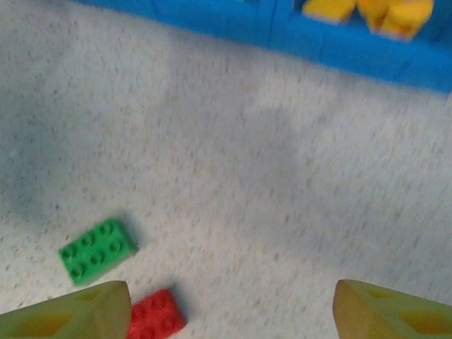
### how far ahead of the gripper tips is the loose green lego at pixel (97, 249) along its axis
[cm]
Around 10.9 centimetres forward.

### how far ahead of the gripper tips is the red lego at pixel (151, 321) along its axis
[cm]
Around 7.5 centimetres forward.

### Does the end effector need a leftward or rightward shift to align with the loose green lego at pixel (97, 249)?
left

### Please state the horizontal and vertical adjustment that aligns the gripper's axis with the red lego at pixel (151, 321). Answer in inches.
Shift 2.1 inches left and 4.1 inches down.

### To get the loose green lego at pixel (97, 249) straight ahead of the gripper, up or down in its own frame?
It's down.

